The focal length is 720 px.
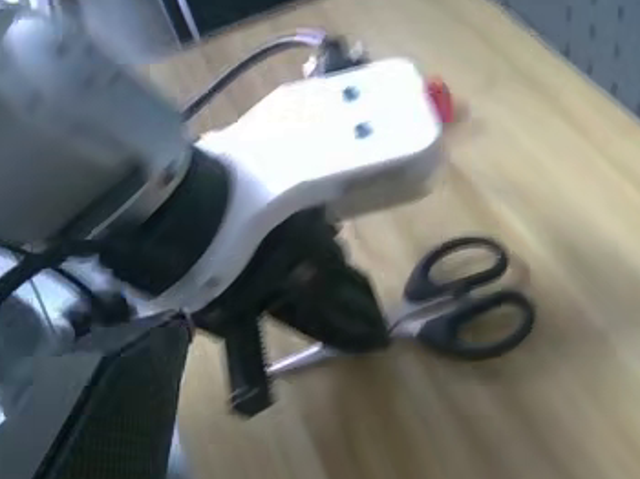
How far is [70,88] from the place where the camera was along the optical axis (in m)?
0.20

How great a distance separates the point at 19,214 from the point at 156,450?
14.8cm

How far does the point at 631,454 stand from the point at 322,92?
19.1cm

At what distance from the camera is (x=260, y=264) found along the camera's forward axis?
25.6cm

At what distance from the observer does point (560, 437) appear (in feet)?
0.97

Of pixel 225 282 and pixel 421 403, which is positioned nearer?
pixel 225 282

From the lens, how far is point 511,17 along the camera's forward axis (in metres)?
0.52

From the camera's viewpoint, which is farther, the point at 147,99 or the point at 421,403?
the point at 421,403

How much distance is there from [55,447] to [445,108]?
0.41 m

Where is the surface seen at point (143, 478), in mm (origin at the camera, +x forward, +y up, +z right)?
(86, -28, -21)

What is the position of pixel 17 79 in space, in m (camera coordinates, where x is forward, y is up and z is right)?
(0.192, 0.041, -0.077)

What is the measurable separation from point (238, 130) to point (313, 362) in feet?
0.45

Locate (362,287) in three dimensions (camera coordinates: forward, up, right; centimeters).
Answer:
(30.6, -2.1, 1.9)

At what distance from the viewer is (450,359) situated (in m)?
0.34

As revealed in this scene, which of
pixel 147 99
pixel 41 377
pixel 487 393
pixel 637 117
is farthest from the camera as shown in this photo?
pixel 637 117

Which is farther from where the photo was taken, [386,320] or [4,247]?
[386,320]

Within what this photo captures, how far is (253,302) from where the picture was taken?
26.7 cm

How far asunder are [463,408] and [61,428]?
0.27 m

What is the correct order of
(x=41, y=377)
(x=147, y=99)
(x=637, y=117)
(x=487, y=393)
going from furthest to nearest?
(x=637, y=117) > (x=487, y=393) > (x=147, y=99) > (x=41, y=377)

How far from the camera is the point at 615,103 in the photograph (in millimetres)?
436

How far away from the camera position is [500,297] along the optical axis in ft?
1.14

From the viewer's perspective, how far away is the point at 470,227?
388 millimetres

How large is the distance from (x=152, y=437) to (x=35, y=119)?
133mm
